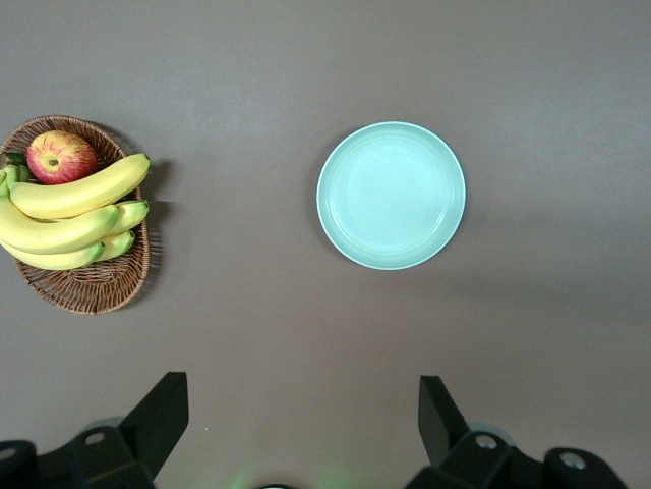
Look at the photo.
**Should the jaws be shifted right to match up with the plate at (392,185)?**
Yep

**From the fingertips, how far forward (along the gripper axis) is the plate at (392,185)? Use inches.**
15 inches

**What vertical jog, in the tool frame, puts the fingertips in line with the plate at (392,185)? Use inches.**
Up 5 inches

